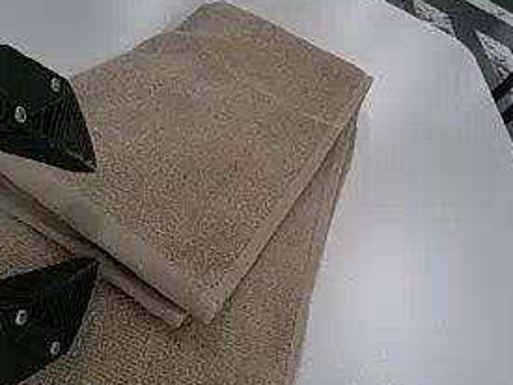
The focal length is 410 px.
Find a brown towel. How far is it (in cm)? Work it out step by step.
Pixel: (221, 107)
Edges: (89, 71), (285, 213)
Size in pixels = sqrt((285 - 89)**2 + (213 - 71)**2) = 242 px
Real size ~ 16.8 cm
Distance from the camera = focal length * real size / size in pixels = 410 * 16.8 / 242 = 28.5 cm
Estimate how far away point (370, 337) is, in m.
0.247
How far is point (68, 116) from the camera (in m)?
0.158
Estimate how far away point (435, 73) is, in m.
0.542
